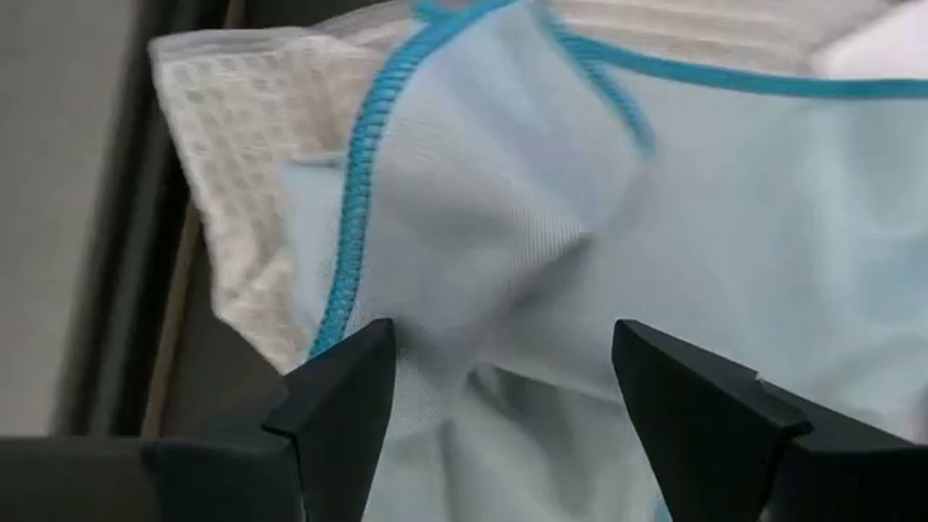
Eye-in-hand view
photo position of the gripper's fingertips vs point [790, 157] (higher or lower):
lower
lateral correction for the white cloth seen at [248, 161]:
left
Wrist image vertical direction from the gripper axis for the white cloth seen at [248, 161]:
up
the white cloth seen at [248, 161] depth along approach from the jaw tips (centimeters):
6
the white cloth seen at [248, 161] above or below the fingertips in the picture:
above
